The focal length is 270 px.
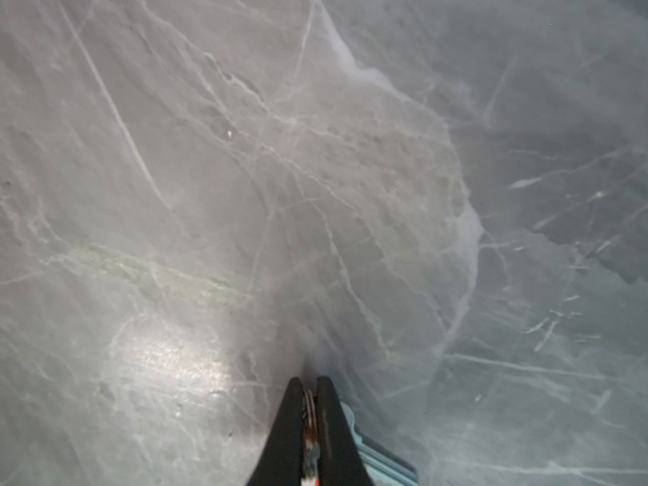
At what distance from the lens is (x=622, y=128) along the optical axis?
10.3 cm

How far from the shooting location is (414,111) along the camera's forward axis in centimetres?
9.5

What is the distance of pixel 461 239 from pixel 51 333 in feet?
0.487

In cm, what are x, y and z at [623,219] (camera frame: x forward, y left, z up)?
(10.6, -10.9, 0.8)

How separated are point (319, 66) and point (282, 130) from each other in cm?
2.3

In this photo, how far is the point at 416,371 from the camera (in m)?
0.105

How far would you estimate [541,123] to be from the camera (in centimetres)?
10.0

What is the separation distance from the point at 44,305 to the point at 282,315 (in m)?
0.083

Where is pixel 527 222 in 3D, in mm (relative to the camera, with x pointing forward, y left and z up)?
(103, -73, 7)

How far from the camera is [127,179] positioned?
8.8 centimetres

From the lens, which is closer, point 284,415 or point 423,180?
point 284,415

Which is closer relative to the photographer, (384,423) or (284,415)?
(284,415)

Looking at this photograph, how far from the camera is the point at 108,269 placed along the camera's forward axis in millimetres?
91

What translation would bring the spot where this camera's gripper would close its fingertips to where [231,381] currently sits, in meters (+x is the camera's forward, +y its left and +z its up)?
(0.003, 0.028, 0.000)

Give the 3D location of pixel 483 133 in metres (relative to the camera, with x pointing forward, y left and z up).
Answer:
(0.098, -0.056, 0.036)

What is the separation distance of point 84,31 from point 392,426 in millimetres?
167

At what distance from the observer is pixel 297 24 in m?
0.088

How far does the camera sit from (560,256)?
10.6cm

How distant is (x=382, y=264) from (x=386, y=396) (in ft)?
0.154

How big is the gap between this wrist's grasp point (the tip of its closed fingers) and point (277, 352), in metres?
0.016

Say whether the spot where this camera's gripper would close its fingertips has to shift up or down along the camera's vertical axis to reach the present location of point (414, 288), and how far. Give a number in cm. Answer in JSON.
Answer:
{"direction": "up", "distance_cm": 3.2}

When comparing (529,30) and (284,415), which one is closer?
(284,415)

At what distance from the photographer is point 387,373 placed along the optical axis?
10.4 cm

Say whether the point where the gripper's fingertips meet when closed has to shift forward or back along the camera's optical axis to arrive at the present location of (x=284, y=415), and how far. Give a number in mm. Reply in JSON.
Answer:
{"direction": "back", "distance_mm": 20}
